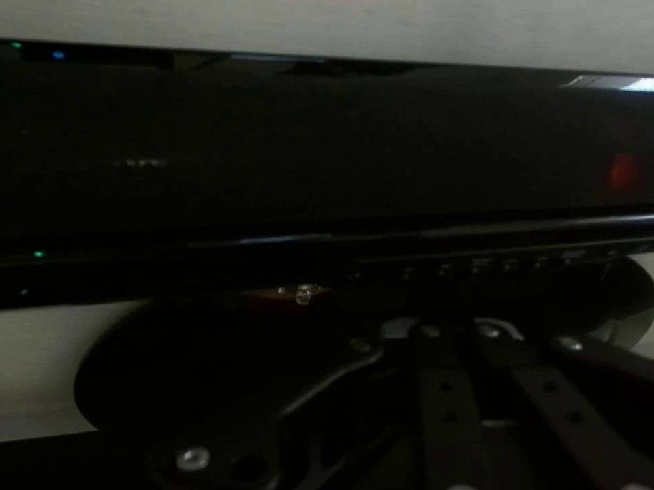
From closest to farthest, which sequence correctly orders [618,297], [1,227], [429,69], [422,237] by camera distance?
[1,227], [422,237], [429,69], [618,297]

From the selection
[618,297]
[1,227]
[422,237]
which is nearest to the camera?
[1,227]

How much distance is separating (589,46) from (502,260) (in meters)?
0.122

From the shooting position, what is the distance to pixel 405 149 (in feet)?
0.561

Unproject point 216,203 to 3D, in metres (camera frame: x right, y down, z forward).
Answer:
(-0.032, -0.012, 0.148)

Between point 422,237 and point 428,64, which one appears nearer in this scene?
point 422,237

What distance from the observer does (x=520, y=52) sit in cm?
21.6

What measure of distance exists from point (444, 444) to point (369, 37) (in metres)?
0.164

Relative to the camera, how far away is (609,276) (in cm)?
33.4

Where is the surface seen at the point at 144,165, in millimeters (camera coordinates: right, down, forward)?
(-53, -23, 147)

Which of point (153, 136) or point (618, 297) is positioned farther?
point (618, 297)

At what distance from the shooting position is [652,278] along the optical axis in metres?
0.345

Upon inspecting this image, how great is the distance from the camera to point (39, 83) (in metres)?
0.149

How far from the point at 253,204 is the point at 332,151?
0.033 meters

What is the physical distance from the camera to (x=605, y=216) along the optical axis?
181 mm

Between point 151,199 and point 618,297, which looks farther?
point 618,297

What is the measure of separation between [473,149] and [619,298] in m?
0.240

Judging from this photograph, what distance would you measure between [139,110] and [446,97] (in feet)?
0.350

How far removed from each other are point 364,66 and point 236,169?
0.212 ft

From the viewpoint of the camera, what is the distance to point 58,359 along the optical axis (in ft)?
0.871

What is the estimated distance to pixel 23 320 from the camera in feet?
0.803

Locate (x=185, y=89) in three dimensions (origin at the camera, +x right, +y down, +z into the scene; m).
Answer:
(-0.044, -0.049, 0.160)

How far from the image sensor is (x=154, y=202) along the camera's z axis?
0.470 ft
